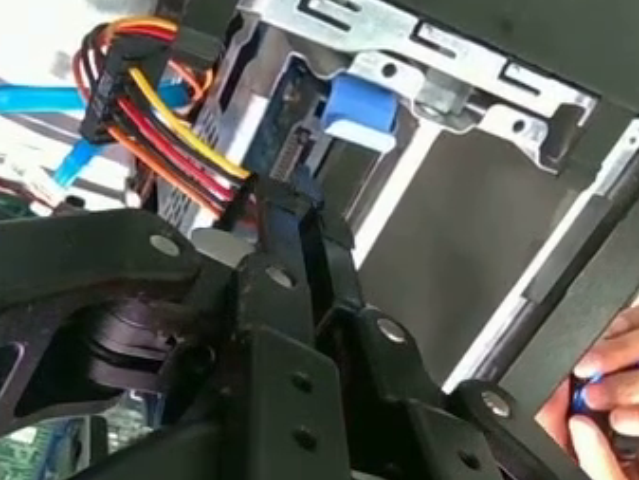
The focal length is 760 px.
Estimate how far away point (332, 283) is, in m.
0.14
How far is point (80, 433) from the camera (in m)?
0.36
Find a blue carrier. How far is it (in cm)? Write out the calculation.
Pixel: (353, 107)
Edge pixels: (326, 99), (394, 123)
Span in pixels = sqrt((394 - 326)^2 + (123 - 99)^2) = 72 px
Real span ≈ 1.7 cm
Depth = focal length * real span / span in pixels = 760 * 1.7 / 72 = 17.9 cm
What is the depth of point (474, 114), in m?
0.17
